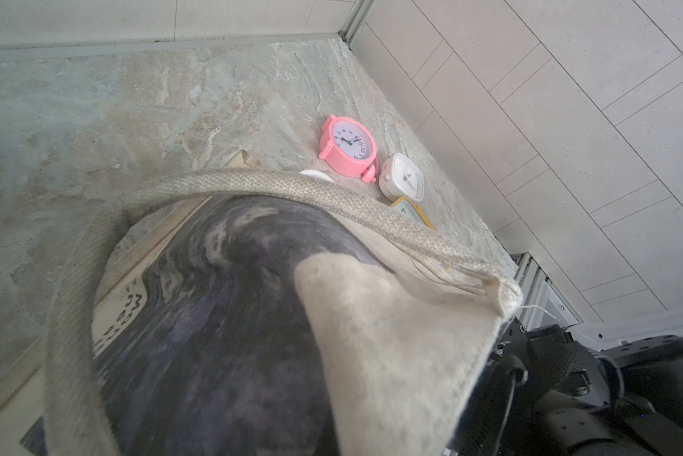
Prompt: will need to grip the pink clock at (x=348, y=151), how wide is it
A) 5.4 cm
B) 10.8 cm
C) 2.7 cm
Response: B

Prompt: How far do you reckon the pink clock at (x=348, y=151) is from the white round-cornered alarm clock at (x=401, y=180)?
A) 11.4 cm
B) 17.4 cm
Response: A

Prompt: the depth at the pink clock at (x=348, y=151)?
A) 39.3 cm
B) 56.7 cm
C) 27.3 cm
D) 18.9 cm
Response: B

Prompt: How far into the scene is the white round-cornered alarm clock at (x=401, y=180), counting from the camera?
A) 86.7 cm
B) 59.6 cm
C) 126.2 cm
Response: B

